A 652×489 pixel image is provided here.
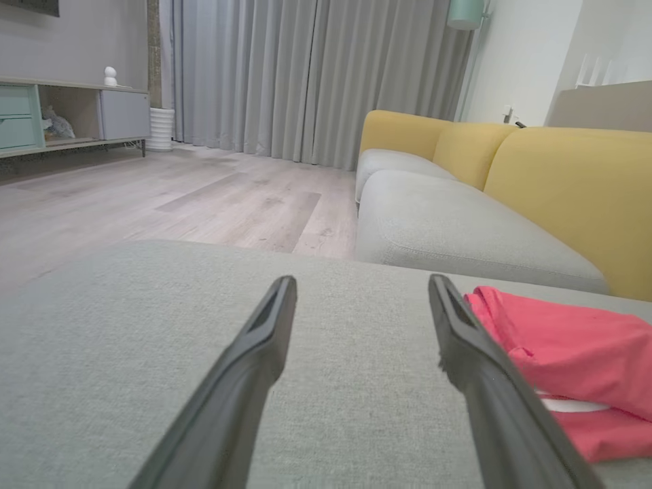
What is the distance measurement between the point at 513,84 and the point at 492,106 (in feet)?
0.95

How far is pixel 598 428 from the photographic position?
0.679 feet

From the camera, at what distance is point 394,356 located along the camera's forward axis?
27.6 centimetres

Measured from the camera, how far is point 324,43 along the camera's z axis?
3.35 m

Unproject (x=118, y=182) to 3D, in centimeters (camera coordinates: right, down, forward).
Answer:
(-120.0, -36.0, 204.5)

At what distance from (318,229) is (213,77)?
2690 millimetres

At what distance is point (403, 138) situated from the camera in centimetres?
283.3

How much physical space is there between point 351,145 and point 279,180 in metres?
1.27

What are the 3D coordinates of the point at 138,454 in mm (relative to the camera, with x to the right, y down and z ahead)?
(-107, 119, 190)

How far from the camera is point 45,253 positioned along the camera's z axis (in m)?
1.15

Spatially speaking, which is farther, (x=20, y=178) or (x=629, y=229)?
(x=20, y=178)

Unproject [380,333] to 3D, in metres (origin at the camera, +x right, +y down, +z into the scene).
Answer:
(0.051, 0.084, 0.304)

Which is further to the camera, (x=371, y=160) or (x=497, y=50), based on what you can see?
(x=497, y=50)

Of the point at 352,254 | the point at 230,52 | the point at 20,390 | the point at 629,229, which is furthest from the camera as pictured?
the point at 230,52

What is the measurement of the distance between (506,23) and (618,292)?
256.7 cm

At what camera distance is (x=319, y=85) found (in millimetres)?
3486

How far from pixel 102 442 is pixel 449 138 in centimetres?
256.6

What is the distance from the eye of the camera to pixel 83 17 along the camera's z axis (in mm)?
2367

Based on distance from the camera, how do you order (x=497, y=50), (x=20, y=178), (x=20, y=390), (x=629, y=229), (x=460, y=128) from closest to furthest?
1. (x=20, y=390)
2. (x=629, y=229)
3. (x=20, y=178)
4. (x=460, y=128)
5. (x=497, y=50)

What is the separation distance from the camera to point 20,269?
1040mm

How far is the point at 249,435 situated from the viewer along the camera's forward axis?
68mm

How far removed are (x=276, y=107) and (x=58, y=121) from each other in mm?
1951

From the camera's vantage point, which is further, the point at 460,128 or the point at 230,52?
the point at 230,52
